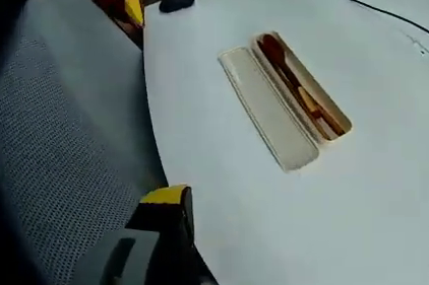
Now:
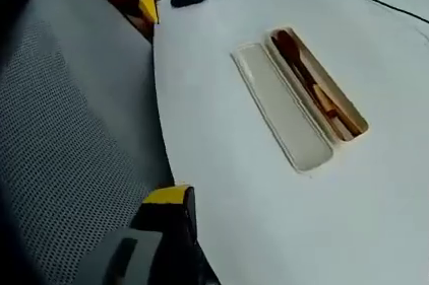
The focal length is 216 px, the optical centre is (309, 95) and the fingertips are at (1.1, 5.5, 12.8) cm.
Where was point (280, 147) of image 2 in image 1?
[267, 148]
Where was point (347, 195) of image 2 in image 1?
[334, 193]
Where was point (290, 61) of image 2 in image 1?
[275, 64]
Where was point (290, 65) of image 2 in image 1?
[275, 68]
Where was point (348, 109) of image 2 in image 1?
[332, 109]
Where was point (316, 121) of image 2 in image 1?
[302, 122]
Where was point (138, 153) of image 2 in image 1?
[131, 158]
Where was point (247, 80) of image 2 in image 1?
[235, 84]
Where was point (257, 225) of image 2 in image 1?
[249, 224]
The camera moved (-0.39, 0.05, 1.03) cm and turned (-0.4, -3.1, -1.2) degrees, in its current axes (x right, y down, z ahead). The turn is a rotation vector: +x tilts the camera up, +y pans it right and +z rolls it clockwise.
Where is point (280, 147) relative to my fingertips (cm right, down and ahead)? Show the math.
Same point in image 1: (267, 148)
Lens distortion: small
With the camera's turn undone = (267, 148) rotated by (0.4, 3.1, 1.2) degrees = (278, 145)
Shift in x = 278 - 280 = -2 px, too small to triangulate
Estimated depth ≈ 26.9 cm
Right of the camera ≈ -3.7 cm
Down from the camera ≈ 6.7 cm
From the fingertips = (right, down, depth) - fingertips = (-3.7, 6.7, 26.9) - (1.1, 5.5, 12.8) = (-4.8, 1.2, 14.1) cm
Between the fingers? no
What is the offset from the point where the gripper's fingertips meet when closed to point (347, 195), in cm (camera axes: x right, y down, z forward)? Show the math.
Same point in image 1: (334, 193)
Lens distortion: too large to triangulate
Estimated depth ≈ 24.1 cm
Right of the camera ≈ 4.6 cm
Down from the camera ≈ 12.2 cm
From the fingertips = (right, down, depth) - fingertips = (4.6, 12.2, 24.1) - (1.1, 5.5, 12.8) = (3.5, 6.7, 11.3) cm
Between the fingers? no
